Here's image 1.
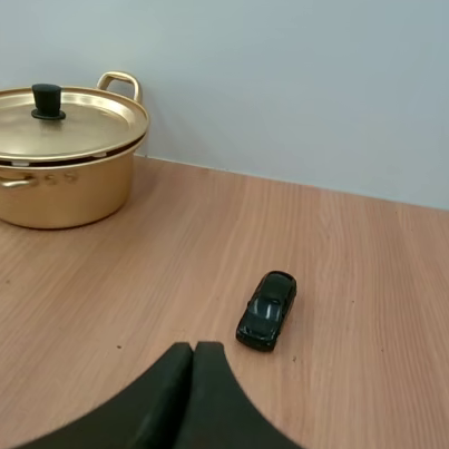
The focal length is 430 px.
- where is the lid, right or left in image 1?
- left
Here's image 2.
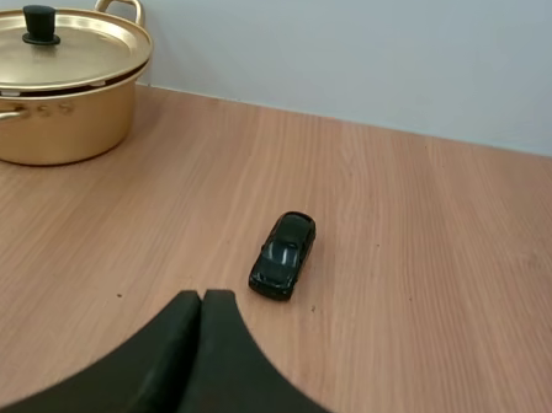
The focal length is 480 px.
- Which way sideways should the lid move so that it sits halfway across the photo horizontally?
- right
